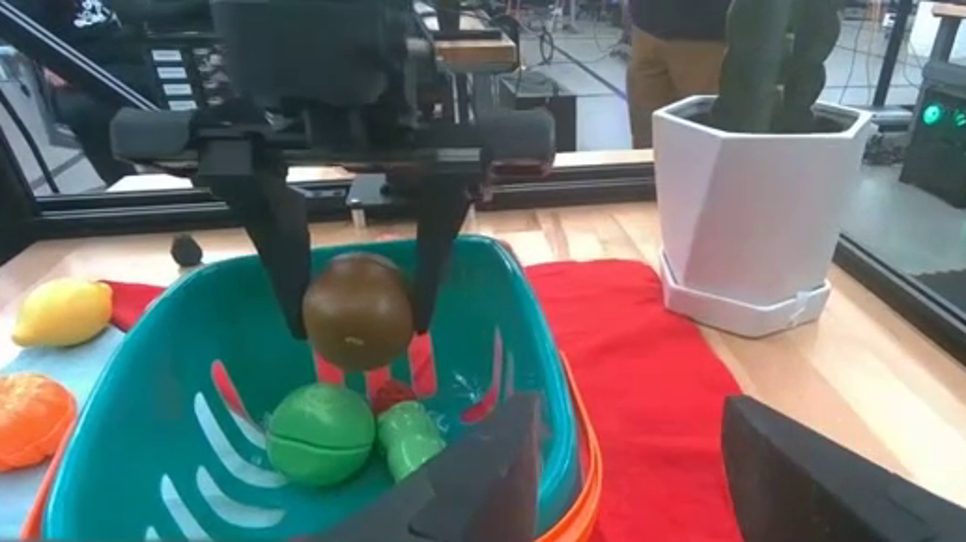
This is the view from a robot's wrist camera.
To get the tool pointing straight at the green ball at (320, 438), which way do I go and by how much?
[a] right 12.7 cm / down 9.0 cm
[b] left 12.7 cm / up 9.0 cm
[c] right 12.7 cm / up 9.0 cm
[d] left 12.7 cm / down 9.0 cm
d
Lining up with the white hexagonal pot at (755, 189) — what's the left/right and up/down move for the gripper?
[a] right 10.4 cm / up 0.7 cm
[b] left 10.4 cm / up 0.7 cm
a
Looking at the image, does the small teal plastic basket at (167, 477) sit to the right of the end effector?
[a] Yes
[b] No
b
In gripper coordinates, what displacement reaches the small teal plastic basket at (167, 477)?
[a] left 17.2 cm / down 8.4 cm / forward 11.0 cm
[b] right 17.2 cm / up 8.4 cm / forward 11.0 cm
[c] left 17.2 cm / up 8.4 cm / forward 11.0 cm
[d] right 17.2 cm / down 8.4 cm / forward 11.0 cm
a
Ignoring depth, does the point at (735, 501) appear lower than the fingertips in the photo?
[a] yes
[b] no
a
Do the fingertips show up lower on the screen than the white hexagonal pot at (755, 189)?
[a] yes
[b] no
a
